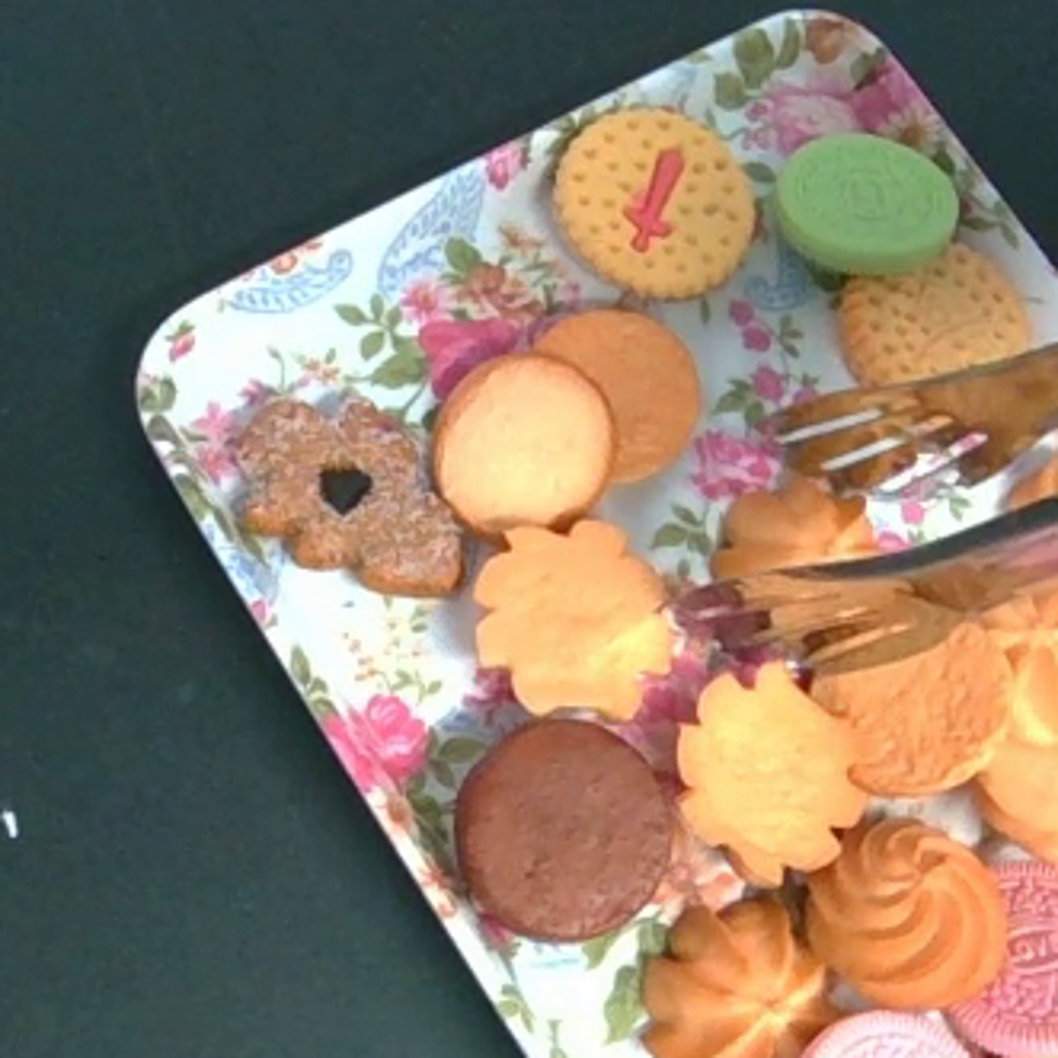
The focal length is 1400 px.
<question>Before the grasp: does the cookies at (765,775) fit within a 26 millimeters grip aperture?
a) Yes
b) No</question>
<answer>b) No</answer>
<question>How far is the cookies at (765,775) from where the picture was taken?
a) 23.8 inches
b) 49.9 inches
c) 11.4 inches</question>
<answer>c) 11.4 inches</answer>
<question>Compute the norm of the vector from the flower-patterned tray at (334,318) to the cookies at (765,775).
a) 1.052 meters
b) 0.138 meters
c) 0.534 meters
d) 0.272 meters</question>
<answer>b) 0.138 meters</answer>
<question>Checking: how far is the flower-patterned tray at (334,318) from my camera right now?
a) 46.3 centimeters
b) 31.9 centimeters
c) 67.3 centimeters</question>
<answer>b) 31.9 centimeters</answer>
